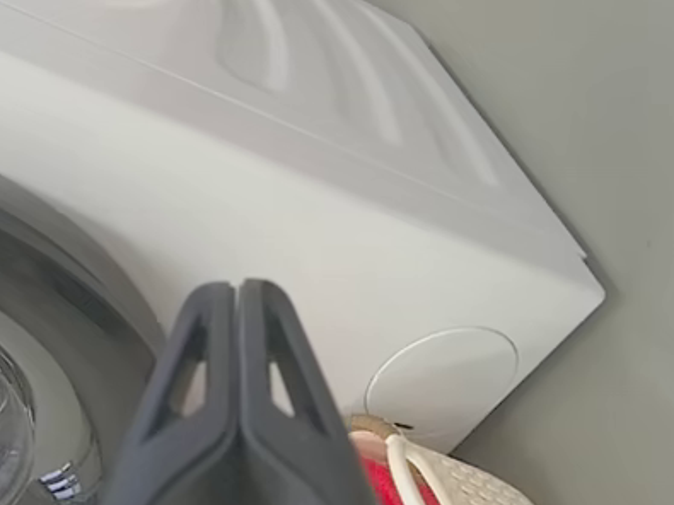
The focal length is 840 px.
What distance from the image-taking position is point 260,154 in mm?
422

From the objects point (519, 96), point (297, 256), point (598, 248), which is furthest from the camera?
point (519, 96)

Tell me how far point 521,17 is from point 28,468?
1.704ft

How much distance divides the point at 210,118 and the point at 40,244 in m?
0.107

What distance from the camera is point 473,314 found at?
1.716ft

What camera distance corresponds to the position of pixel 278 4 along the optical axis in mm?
618

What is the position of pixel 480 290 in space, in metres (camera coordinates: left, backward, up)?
(-0.082, -0.510, -0.021)

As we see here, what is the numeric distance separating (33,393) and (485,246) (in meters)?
0.275

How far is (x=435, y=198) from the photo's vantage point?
50.8 cm

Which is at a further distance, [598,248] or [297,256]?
[598,248]

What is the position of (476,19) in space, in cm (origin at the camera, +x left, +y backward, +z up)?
(-12.4, -75.6, 20.9)

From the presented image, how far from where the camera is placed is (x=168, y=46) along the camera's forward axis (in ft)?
1.491

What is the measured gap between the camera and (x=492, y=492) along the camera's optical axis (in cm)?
52.1

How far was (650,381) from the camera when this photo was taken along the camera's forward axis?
0.523 metres

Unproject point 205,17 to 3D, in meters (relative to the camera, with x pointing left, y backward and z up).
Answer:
(0.083, -0.520, 0.151)

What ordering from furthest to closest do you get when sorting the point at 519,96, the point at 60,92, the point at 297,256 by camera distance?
1. the point at 519,96
2. the point at 297,256
3. the point at 60,92

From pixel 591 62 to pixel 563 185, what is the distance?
0.097 meters

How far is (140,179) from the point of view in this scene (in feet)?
1.315

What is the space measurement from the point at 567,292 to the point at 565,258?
0.092 ft

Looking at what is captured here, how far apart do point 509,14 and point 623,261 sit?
0.870 feet

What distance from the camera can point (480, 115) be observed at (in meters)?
0.712

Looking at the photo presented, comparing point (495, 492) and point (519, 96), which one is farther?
point (519, 96)
